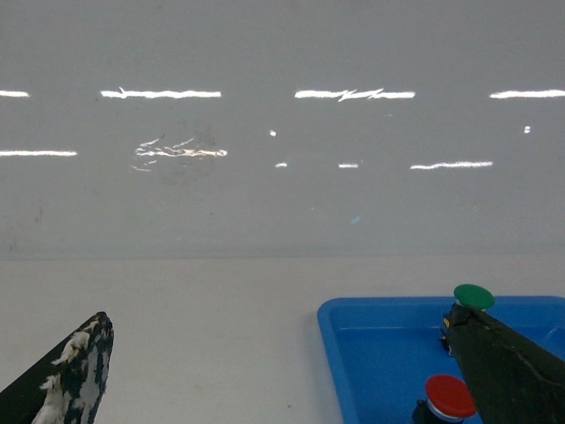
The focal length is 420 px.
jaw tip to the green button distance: 393 millimetres
